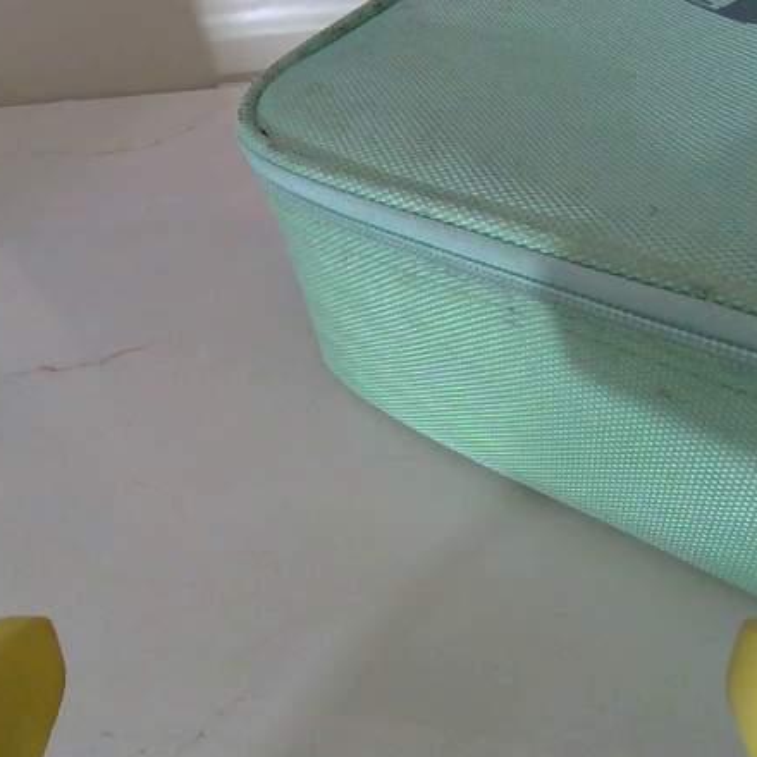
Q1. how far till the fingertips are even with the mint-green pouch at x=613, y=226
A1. Roughly 6.4 cm ahead of the tips.

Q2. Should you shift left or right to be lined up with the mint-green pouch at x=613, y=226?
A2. I'd say right.

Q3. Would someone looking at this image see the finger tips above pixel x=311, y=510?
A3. No.

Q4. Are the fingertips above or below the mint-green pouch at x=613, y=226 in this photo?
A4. The fingertips appear below the mint-green pouch at x=613, y=226 in the photo.

